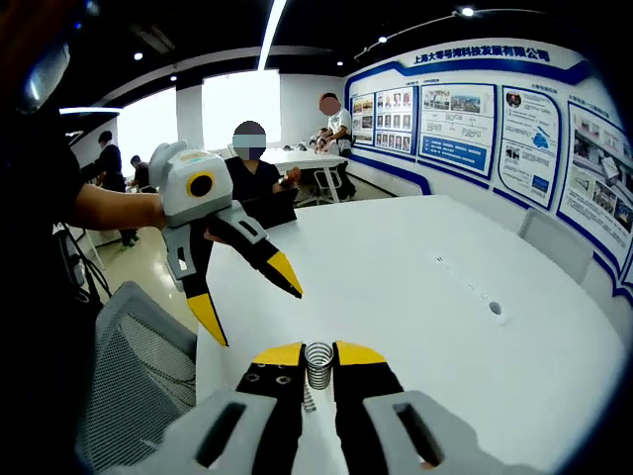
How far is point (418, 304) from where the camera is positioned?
374 mm

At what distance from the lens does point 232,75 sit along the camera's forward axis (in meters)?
3.033

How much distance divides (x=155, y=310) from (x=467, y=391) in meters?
0.509

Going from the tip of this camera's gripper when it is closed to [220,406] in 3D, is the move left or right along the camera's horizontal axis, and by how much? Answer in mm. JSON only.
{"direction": "left", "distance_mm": 36}

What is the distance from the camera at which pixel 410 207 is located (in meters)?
0.843

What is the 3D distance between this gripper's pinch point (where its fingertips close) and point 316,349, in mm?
18

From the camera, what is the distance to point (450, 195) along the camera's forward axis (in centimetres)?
216.1

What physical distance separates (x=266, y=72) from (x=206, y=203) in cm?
485.3

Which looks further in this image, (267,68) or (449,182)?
(267,68)

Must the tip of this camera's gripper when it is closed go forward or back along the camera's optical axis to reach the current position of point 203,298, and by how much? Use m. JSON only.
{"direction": "forward", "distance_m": 0.029}

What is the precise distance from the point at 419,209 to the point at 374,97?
3.372 metres

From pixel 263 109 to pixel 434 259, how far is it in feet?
14.932

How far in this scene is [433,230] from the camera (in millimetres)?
657

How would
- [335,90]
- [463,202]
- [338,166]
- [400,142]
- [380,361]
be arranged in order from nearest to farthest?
[380,361] → [463,202] → [338,166] → [400,142] → [335,90]

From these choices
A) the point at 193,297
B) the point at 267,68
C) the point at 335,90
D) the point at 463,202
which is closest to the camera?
the point at 193,297

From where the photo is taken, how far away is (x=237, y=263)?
1.670 ft

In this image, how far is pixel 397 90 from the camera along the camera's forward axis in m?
2.420

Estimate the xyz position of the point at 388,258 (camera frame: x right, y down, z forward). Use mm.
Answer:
(174, 36, 516)

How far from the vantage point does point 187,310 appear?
130.4cm

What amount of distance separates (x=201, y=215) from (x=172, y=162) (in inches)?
2.52

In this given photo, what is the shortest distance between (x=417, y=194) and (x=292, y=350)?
3103 mm

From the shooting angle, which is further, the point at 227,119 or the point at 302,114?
the point at 302,114

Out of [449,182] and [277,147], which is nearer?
[449,182]

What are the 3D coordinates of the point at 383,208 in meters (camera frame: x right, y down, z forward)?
(0.258, -0.149, 0.822)

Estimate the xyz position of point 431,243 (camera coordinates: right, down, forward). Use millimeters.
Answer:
(339, -2, 574)

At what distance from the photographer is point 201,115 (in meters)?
3.236

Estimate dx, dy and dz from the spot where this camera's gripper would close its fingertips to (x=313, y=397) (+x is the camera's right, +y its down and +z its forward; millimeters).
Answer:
(-14, 147, 105)
